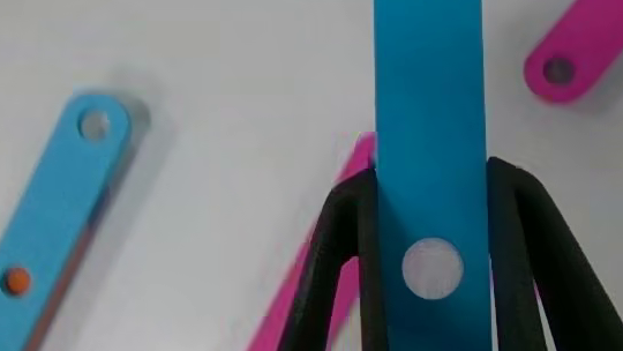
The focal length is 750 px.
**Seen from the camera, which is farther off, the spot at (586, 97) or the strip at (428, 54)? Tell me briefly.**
That would be the spot at (586, 97).

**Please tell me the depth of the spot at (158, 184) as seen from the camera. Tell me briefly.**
Maybe 230 millimeters.

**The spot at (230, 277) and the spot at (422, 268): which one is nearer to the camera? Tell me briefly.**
The spot at (422, 268), it seems.

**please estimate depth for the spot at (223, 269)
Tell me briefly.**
About 223 millimeters.

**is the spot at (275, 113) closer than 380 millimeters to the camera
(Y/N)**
Y

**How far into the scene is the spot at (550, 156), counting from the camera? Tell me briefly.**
It's roughly 218 millimeters from the lens.

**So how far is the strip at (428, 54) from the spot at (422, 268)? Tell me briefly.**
I get 36 millimeters.

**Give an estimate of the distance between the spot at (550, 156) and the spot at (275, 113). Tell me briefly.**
About 83 millimeters, straight-line.

